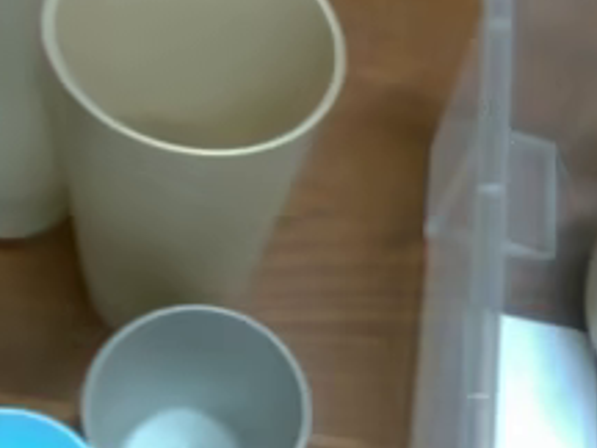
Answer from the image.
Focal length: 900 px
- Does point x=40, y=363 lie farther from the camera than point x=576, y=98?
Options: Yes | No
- No
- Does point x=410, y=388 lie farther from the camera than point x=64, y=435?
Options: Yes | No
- Yes
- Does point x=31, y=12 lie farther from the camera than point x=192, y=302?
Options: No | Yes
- No
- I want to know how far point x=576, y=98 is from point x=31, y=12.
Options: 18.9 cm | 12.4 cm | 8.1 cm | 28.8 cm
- 28.8 cm
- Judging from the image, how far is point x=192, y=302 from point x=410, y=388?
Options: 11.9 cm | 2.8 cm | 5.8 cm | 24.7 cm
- 11.9 cm
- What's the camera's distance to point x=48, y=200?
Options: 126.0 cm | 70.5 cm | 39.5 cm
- 39.5 cm
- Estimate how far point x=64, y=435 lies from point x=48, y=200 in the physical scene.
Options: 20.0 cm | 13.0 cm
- 13.0 cm
